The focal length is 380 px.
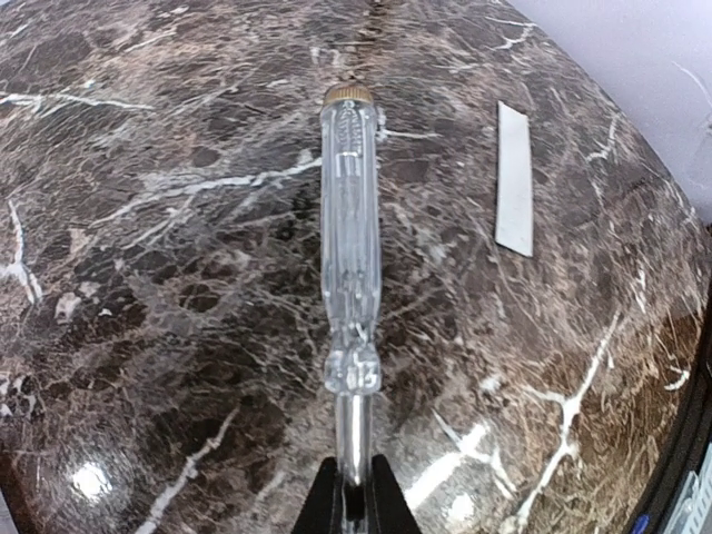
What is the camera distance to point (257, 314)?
177 millimetres

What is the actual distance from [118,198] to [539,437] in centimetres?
27.3

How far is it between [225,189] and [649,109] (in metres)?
0.590

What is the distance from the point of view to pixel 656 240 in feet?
0.987

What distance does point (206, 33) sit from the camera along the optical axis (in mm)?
244

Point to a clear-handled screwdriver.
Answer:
(350, 223)

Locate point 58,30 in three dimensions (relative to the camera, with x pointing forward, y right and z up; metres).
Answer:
(0.214, -0.245, 0.202)

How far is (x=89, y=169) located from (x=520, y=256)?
0.273m

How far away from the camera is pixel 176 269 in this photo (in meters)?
0.175

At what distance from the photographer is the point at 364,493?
75mm

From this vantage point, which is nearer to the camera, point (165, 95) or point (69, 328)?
point (69, 328)

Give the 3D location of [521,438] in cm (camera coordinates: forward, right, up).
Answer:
(18.6, 9.9, -9.6)

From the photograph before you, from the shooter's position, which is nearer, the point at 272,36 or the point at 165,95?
the point at 165,95

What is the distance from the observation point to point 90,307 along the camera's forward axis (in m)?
0.155

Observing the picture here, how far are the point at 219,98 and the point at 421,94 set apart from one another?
0.151 meters

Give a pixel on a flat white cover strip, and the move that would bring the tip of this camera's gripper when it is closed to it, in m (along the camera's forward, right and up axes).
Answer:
(514, 178), offset (0.167, 0.122, 0.121)

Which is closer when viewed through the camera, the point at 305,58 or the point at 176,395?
the point at 176,395

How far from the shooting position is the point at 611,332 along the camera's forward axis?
234 millimetres

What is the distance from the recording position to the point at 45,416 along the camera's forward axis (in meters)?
0.130
